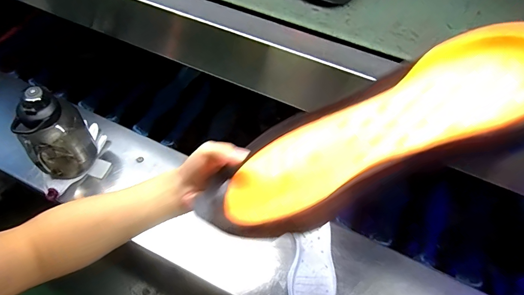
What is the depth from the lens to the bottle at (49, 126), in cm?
68.5
